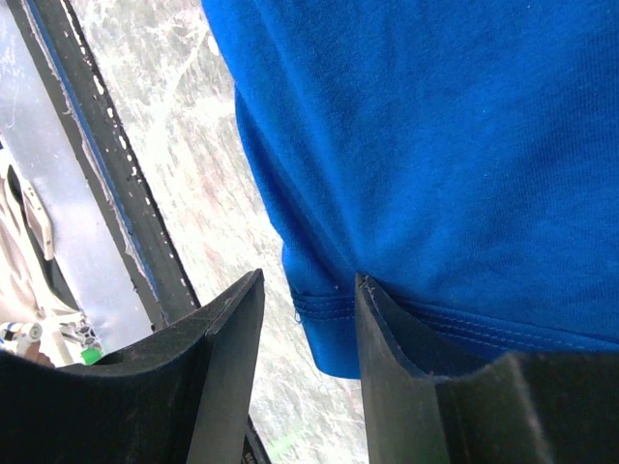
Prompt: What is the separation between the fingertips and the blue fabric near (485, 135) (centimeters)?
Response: About 8.0 centimeters

